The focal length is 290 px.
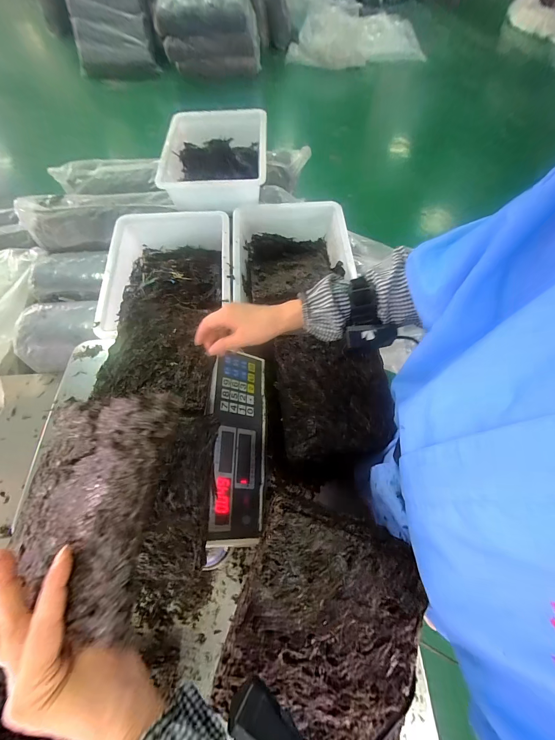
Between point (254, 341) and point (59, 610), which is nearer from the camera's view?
point (59, 610)

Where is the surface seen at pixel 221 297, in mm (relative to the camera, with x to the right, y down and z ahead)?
(-127, -164, 671)

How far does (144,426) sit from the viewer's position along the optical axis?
258mm

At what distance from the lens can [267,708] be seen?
22.0cm

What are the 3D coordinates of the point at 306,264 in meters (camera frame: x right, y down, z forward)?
(0.069, -0.249, 0.694)

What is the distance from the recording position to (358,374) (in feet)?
1.643

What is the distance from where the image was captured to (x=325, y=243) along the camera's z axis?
836mm

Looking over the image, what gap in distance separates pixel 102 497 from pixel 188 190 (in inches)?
29.52

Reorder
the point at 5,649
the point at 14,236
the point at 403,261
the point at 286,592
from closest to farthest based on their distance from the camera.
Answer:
the point at 5,649 < the point at 286,592 < the point at 403,261 < the point at 14,236

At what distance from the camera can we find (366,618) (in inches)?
11.78

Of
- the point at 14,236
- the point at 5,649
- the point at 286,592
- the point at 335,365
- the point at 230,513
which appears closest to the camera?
the point at 5,649

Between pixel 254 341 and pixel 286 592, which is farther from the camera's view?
pixel 254 341

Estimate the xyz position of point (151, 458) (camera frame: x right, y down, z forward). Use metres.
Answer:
(-0.104, 0.073, 0.244)

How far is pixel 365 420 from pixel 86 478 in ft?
1.242

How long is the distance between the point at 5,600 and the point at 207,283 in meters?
0.607

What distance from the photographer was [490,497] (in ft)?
0.611

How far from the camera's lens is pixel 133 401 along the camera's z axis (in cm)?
27.6

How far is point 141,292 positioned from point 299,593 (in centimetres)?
65.2

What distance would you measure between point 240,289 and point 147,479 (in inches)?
20.41

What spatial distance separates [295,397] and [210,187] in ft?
1.927

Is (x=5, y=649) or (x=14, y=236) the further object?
(x=14, y=236)

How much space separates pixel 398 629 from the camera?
0.295 m

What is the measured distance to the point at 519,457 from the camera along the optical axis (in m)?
0.168
